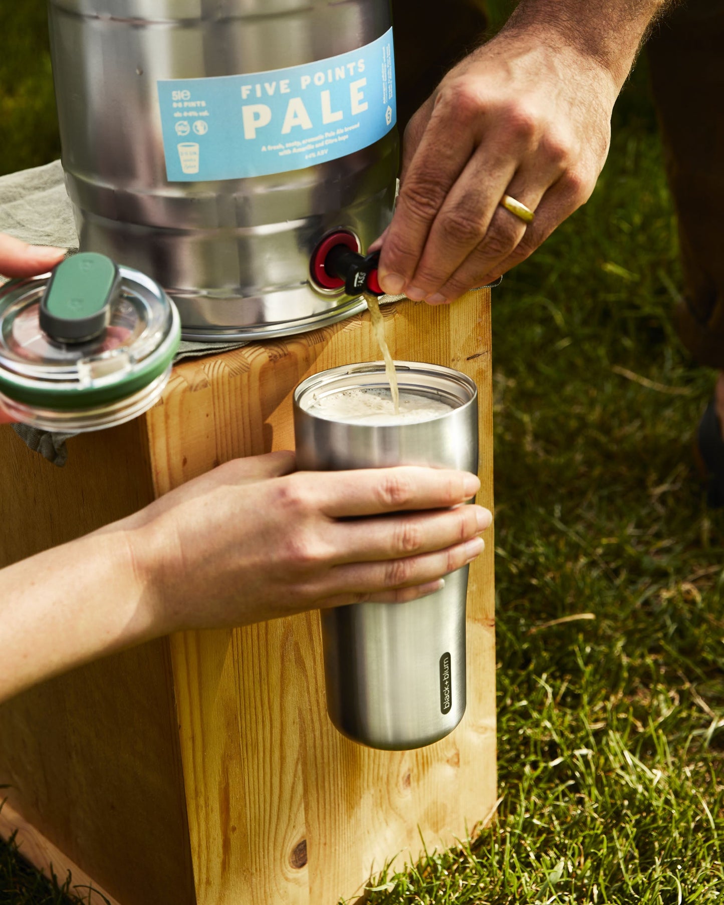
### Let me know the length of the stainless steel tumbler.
7.6 inches

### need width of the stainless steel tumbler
3.0 inches

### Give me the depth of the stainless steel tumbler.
31.2 inches

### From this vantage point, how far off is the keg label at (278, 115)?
29.6 inches

